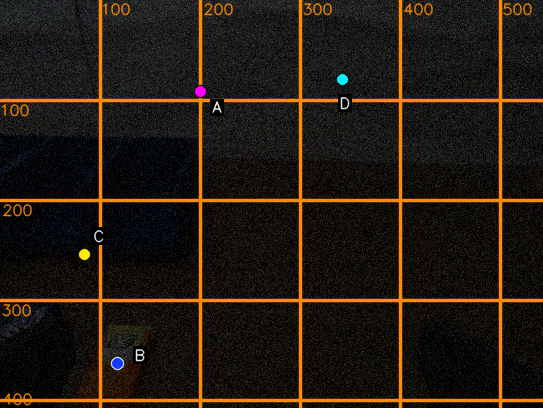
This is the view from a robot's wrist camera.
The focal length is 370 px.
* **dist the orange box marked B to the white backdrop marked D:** 470 mm
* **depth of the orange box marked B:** 256 mm
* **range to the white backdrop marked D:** 553 mm
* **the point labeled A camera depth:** 560 mm
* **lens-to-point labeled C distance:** 384 mm
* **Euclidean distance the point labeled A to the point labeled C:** 301 mm
